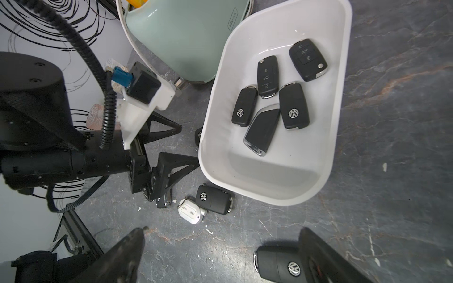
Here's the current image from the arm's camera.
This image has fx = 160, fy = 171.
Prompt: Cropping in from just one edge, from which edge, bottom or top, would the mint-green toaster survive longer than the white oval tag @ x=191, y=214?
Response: bottom

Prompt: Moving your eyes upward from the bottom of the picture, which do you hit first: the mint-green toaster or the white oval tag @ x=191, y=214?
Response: the white oval tag

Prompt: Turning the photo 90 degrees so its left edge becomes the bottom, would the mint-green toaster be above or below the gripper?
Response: below

